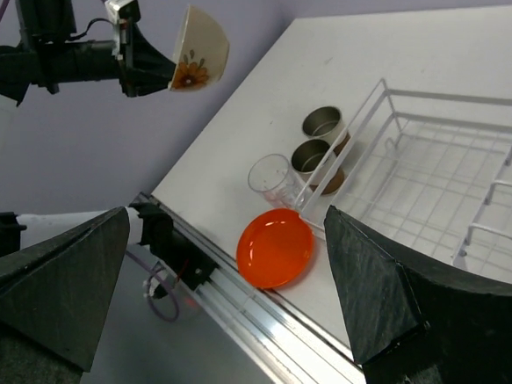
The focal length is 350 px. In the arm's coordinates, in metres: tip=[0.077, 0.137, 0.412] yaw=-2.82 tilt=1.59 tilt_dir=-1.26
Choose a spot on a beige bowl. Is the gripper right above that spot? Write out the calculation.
Beige bowl: pixel (200, 48)
Where the gripper would land: (423, 377)
Error right in the picture ≈ -0.088 m
Error up in the picture ≈ 0.302 m
Picture right, in the arm's axes = (cos(yaw), sin(yaw)) = (cos(-2.82), sin(-2.82)) = (-0.949, -0.316)
Picture up, in the arm's axes = (-sin(yaw), cos(yaw)) = (0.316, -0.949)
Move = error right × picture right + error up × picture up = -0.088 × (-0.949, -0.316) + 0.302 × (0.316, -0.949) = (0.179, -0.259) m
Goal = tip + move = (0.077, 0.137) + (0.179, -0.259) = (0.256, -0.122) m
Distance to move = √(0.179² + (-0.259)²) = 0.315 m
Lined up (within 0.02 m)? 0.315 ≥ 0.02, so no
